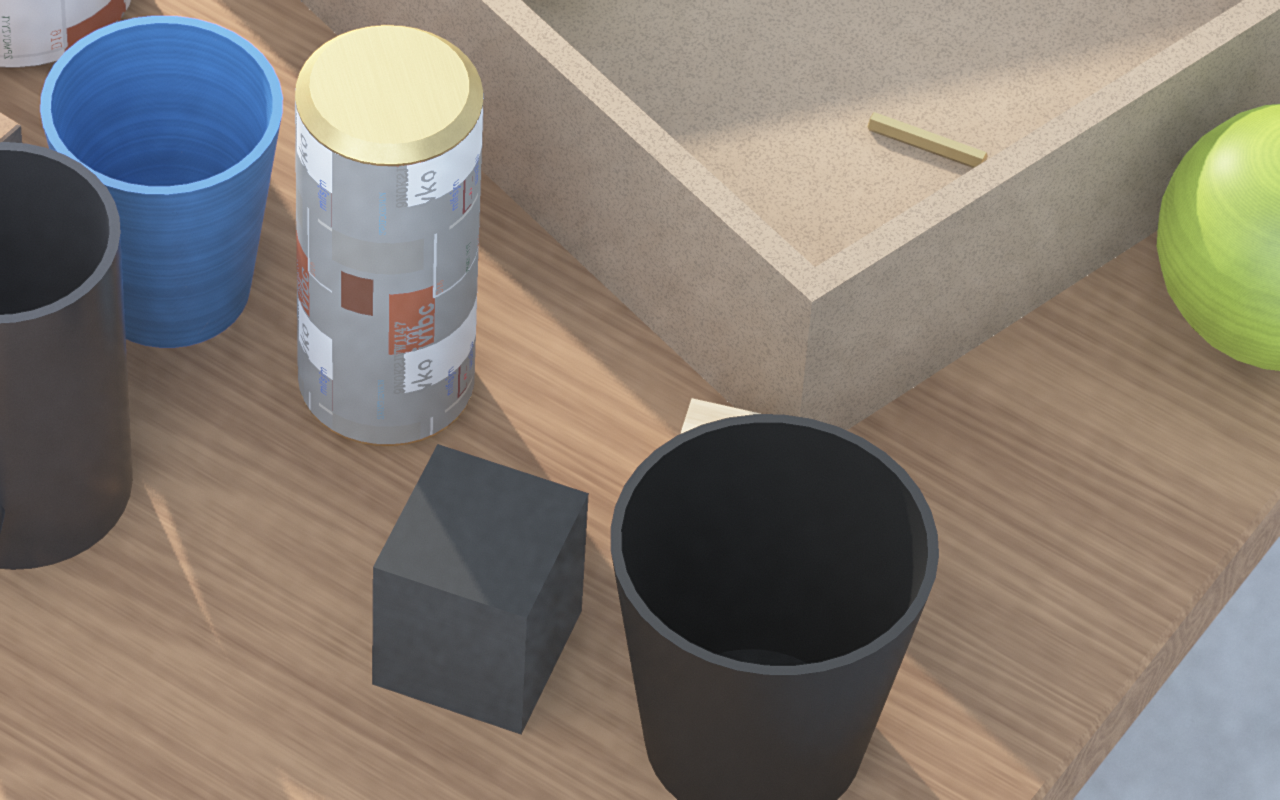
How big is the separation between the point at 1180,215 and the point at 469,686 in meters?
0.261

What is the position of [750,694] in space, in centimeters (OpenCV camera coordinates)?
(3.0, 7.9, 141.1)

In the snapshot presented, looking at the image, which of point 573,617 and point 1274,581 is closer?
point 573,617

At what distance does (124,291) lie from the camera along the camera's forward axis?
155.9cm

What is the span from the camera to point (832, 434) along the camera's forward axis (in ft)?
4.769

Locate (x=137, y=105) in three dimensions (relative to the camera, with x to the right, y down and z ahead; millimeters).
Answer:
(-151, -89, 1573)

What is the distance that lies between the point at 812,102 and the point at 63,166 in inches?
11.03

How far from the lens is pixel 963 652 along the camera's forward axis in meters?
1.522

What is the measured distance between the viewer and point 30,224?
4.934 feet

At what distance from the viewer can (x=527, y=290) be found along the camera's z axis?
160.2 centimetres

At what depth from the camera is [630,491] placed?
1.437m

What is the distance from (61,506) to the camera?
150.9cm

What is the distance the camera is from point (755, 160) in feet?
5.368

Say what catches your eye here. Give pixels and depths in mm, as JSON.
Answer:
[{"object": "block", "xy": [478, 588], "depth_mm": 1459}, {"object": "cup", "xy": [767, 589], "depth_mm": 1498}]

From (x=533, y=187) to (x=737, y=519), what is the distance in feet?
0.575

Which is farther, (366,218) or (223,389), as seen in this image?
(223,389)

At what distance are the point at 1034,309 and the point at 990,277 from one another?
1.52 inches

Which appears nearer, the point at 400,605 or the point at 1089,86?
the point at 400,605
